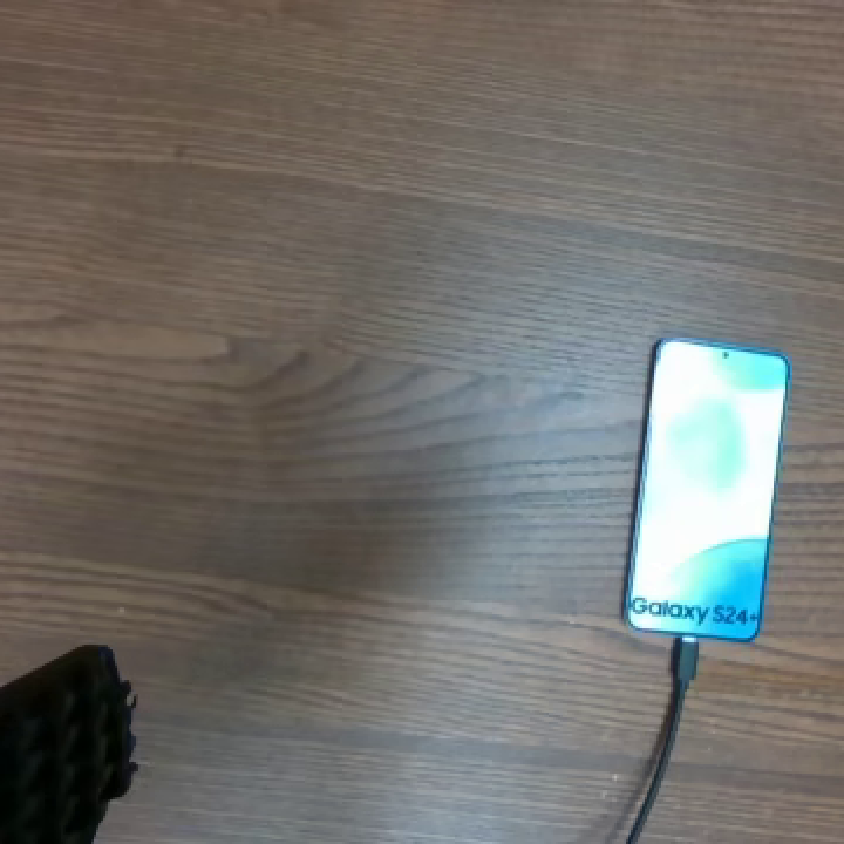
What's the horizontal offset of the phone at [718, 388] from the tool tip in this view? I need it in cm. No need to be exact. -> 12 to the right
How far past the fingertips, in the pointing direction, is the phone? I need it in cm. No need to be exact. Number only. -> 31
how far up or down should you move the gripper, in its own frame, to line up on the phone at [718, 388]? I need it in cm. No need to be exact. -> 9 down
